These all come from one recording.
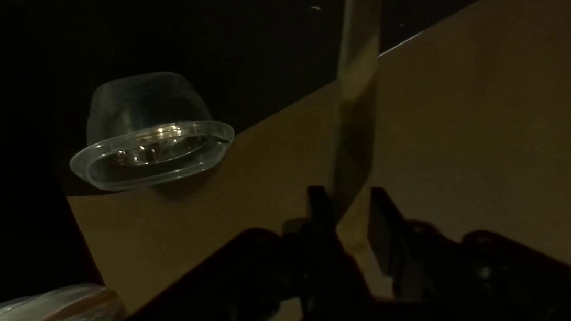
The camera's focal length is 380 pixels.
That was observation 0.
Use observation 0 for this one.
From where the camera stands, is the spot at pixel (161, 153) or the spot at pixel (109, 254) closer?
The closer one is the spot at pixel (161, 153).
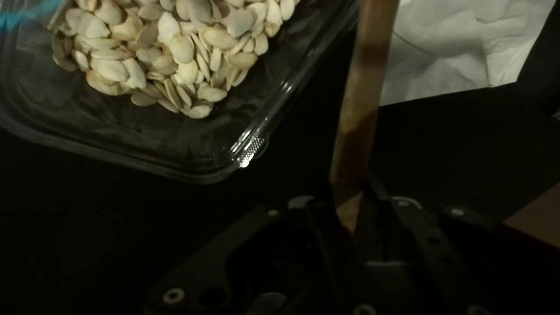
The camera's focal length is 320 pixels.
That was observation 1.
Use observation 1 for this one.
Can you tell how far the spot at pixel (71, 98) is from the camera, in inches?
7.7 in.
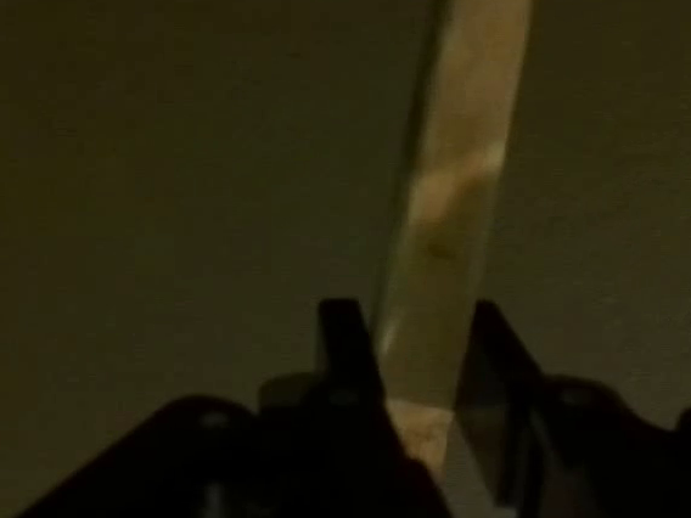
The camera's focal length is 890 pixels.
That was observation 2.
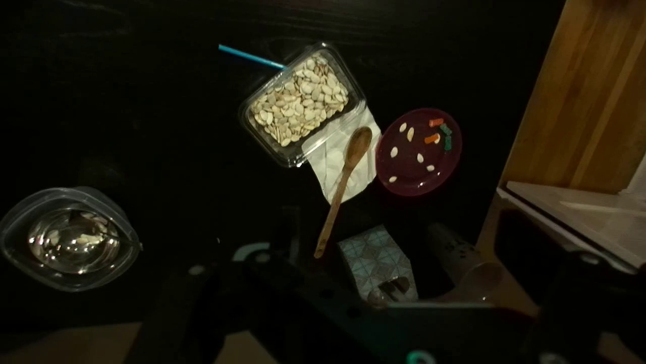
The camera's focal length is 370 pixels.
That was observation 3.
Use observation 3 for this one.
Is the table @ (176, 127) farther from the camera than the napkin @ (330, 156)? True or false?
False
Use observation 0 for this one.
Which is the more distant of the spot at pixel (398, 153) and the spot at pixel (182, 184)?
The farther one is the spot at pixel (182, 184).
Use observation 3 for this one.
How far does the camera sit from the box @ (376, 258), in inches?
Its depth is about 29.7 in.
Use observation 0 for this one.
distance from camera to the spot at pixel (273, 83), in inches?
Looks like 21.3 in.
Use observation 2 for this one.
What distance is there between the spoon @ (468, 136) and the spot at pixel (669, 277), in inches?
They're about 11.9 in apart.
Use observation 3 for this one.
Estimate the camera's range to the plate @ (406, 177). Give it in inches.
About 30.6 in from the camera.
